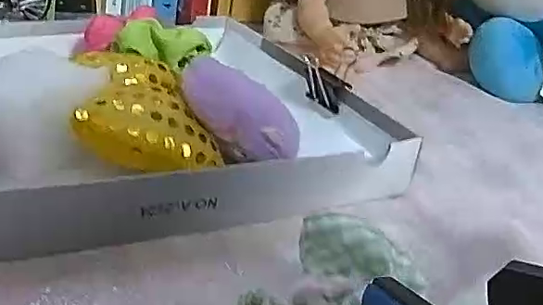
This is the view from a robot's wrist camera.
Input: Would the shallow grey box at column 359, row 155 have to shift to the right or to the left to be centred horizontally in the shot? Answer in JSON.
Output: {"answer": "left"}
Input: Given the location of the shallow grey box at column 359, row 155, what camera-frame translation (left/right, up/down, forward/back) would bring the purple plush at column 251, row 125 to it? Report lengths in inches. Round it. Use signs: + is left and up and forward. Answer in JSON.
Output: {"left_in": -2, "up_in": -1, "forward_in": 0}
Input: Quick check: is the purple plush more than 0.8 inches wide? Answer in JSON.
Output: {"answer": true}
